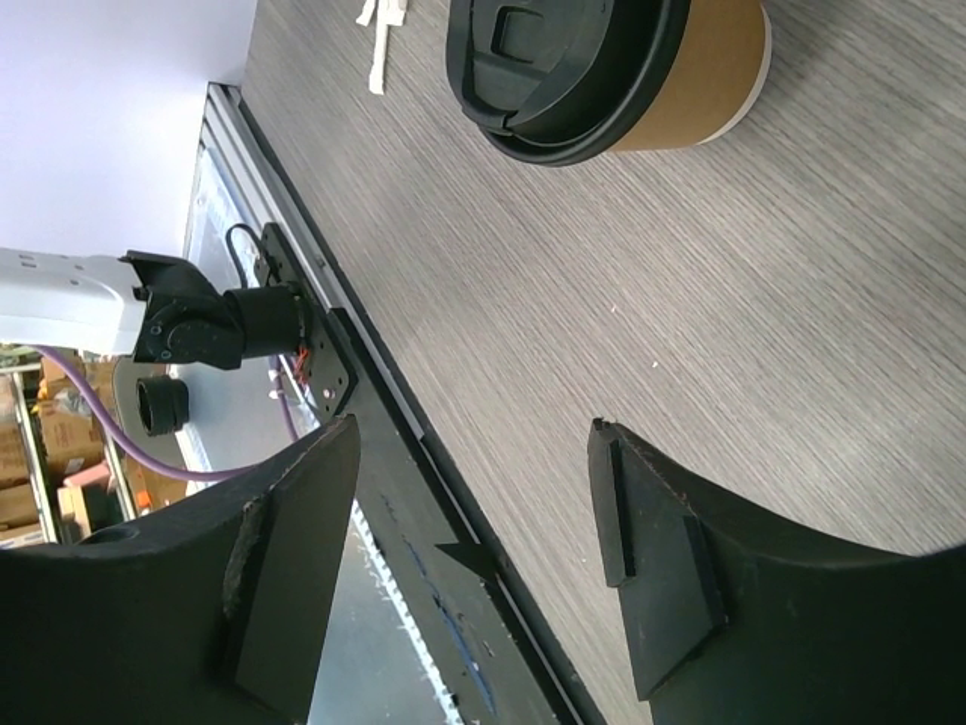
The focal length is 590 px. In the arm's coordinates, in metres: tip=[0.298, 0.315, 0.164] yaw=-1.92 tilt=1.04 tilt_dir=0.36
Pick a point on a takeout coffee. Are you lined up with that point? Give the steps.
Takeout coffee: pixel (565, 82)
Spot straight below the gripper: (740, 367)
Gap right in the image ~ -0.006 m
Gap up in the image ~ 0.093 m
Image right, in the arm's axes = (cos(yaw), sin(yaw)) = (cos(-1.92), sin(-1.92)) = (-0.342, -0.940)
Image up, in the arm's axes = (-sin(yaw), cos(yaw)) = (0.940, -0.342)
Move = gap right * image right + gap up * image up = -0.006 * (-0.342, -0.940) + 0.093 * (0.940, -0.342) = (0.089, -0.026) m
Goal = tip + move = (0.298, 0.315) + (0.089, -0.026) = (0.387, 0.289) m
Distance to move = sqrt(0.089**2 + (-0.026)**2) = 0.093 m
Lined up (within 0.02 m)? 0.093 >= 0.02, so no
